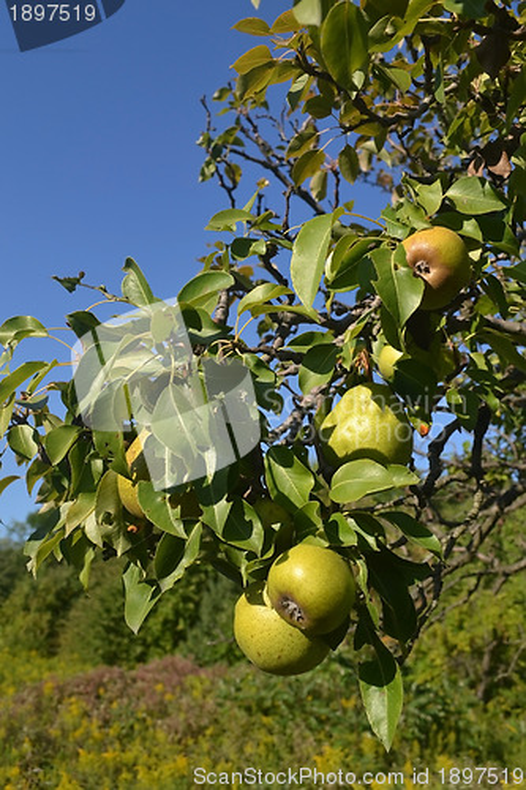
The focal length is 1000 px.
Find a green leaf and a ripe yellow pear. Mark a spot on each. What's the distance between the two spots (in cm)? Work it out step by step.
Green leaf: at (381, 694), depth ~ 66.8 cm
Ripe yellow pear: at (274, 637), depth ~ 66.6 cm
Gap in the image plane ~ 8.1 cm
Depth gap = 66.8 - 66.6 = 0.2 cm
Distance = sqrt(gap in the image plane**2 + depth gap**2) = sqrt(8.1**2 + 0.2**2) = 8.1 cm
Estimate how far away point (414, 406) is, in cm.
73.8
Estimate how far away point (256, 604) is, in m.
0.685
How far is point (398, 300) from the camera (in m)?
0.628
